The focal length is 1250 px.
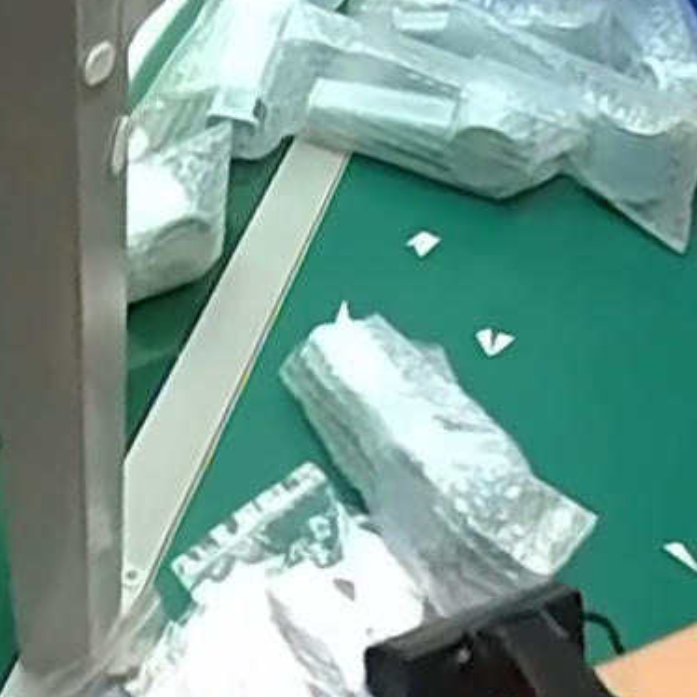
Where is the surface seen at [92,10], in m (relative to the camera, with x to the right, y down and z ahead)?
(-0.067, -0.089, 0.318)

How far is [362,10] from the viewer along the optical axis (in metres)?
0.88

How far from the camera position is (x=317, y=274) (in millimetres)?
794

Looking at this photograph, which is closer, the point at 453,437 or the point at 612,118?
the point at 453,437

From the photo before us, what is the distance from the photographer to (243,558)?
0.63m

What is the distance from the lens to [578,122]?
2.672 feet

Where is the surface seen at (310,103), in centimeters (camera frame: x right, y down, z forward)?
(-2.6, -16.5, 83.5)

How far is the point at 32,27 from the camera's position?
31.4 cm

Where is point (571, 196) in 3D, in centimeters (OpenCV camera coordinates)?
(15.0, -10.3, 85.5)

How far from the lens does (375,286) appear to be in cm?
80.4

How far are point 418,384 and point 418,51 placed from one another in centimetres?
25.9

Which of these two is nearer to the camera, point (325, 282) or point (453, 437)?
point (453, 437)

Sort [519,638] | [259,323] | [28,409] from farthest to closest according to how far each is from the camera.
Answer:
[259,323] → [28,409] → [519,638]

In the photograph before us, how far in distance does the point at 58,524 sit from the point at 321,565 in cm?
16.8

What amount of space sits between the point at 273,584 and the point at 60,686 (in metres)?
0.11

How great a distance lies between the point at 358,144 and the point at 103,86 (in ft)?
1.69

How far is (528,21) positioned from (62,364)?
23.05 inches

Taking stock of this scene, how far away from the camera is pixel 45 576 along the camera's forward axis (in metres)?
0.53

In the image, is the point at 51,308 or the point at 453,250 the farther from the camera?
the point at 453,250

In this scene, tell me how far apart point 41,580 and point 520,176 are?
446 mm

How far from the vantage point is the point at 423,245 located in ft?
2.67

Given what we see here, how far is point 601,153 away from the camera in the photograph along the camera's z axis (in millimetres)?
836

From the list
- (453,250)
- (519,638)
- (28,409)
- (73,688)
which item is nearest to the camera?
(519,638)
